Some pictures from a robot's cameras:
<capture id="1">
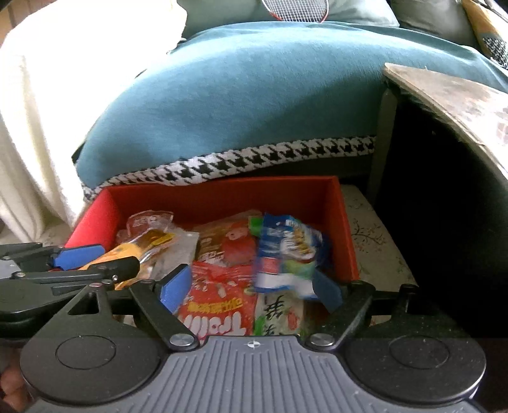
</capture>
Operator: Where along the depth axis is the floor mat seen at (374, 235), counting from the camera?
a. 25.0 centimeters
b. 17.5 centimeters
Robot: a
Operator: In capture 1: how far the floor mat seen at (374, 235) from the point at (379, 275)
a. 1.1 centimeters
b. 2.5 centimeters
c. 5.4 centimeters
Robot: c
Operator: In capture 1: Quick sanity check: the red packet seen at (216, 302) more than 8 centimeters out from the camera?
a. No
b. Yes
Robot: b
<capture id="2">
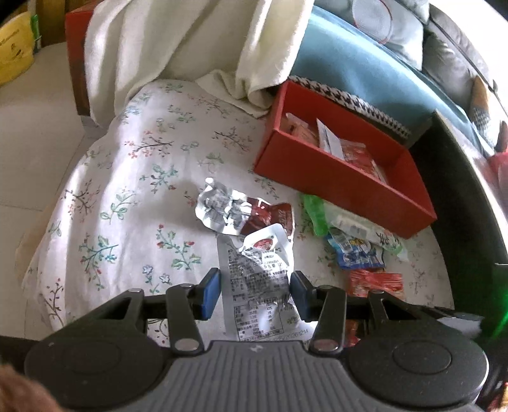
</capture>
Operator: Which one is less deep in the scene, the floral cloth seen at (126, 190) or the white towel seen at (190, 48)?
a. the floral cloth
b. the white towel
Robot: a
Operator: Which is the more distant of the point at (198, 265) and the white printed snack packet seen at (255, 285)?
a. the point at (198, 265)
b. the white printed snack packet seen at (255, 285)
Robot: a
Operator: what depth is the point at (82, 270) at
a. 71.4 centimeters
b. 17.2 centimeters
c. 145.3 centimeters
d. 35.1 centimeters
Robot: b
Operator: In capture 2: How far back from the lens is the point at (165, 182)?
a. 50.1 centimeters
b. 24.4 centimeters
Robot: b
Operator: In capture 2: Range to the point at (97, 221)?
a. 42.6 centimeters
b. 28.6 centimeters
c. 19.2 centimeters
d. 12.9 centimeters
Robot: c
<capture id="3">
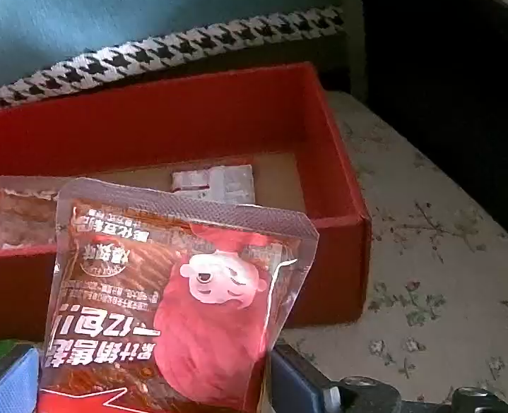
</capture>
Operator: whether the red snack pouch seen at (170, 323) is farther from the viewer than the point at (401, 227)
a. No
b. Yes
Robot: a
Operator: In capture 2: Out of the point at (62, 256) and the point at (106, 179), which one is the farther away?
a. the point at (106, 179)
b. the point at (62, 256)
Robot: a
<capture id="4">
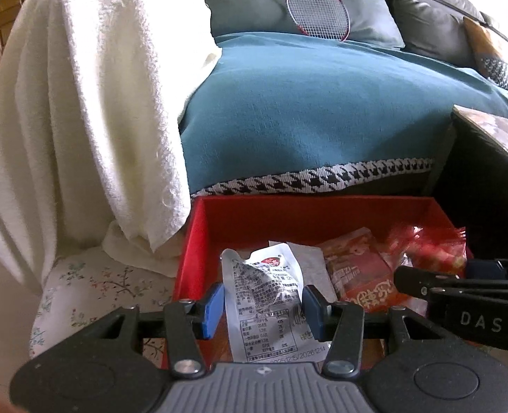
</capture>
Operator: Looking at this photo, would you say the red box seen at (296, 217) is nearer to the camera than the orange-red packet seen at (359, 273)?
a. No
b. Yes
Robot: a
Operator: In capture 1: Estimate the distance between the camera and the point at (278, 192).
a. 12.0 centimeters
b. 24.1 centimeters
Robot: b
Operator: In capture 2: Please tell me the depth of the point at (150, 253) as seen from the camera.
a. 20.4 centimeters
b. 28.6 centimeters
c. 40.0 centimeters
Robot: a
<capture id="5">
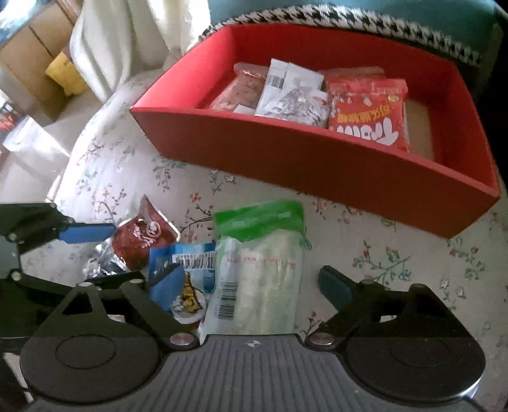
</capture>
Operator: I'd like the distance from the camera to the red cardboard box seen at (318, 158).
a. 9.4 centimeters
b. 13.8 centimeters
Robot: b
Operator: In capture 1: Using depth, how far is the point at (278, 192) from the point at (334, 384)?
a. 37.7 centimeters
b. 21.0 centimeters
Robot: b
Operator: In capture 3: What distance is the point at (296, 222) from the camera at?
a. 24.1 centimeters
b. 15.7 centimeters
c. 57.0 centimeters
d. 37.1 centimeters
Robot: b
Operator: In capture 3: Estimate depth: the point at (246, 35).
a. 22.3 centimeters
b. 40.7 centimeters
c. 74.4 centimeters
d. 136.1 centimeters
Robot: b
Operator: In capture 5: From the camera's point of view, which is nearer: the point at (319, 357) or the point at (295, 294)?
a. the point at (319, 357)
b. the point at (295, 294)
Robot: a
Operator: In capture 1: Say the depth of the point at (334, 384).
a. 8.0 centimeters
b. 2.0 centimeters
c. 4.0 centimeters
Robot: c
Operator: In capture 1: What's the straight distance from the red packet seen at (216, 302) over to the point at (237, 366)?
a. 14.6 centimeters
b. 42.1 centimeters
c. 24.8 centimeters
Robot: a
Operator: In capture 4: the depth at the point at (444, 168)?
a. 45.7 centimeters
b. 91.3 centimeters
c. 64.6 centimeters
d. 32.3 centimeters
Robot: d
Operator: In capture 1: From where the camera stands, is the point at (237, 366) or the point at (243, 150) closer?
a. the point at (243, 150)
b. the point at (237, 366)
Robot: b
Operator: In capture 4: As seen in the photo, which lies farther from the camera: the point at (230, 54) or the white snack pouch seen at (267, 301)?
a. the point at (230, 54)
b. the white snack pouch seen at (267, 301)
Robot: a
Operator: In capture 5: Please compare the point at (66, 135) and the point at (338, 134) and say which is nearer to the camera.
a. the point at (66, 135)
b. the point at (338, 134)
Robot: b
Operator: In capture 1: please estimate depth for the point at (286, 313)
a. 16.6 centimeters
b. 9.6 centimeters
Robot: a
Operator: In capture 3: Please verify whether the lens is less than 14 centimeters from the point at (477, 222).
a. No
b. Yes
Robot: a
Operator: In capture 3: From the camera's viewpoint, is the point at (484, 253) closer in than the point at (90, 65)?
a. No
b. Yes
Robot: b
